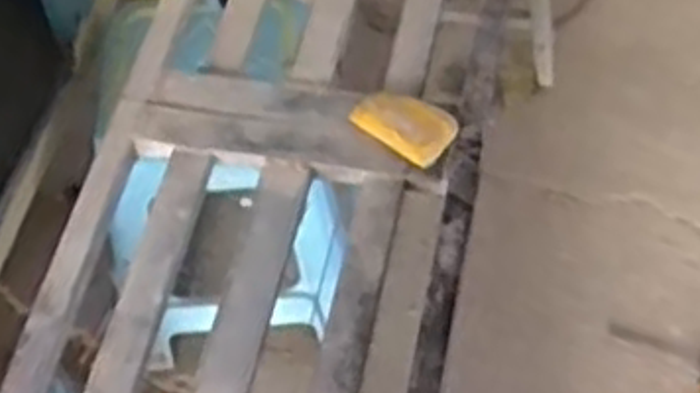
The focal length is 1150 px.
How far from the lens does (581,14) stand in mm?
2281

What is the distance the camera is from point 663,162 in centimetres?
195.8

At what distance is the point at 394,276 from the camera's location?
1696mm

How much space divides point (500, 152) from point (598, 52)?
0.31 metres

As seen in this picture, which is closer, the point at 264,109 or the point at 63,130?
the point at 264,109

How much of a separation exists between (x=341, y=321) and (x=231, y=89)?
321mm

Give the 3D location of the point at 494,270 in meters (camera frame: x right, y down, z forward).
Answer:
(0.239, 0.122, 1.893)

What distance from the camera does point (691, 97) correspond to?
80.16 inches

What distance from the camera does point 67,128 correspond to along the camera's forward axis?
1538mm

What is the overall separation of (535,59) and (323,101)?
0.98 metres

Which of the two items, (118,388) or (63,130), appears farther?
(63,130)

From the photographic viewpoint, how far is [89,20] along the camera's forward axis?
1.67 m

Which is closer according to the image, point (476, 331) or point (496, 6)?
point (496, 6)

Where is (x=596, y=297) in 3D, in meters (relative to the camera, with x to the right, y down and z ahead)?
(0.397, 0.163, 1.840)

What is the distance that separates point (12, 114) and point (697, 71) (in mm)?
1217

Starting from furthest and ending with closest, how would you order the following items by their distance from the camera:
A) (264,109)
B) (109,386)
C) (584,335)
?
(584,335) → (264,109) → (109,386)

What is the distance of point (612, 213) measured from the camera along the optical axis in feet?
6.27

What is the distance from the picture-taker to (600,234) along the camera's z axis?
1896 mm

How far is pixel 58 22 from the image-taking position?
157.5cm

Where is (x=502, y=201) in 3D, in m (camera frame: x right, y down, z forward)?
(0.263, 0.008, 1.974)

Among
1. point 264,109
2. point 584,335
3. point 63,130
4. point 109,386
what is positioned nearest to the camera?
point 109,386

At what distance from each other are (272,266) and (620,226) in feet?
3.27

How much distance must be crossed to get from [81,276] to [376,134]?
31.5cm
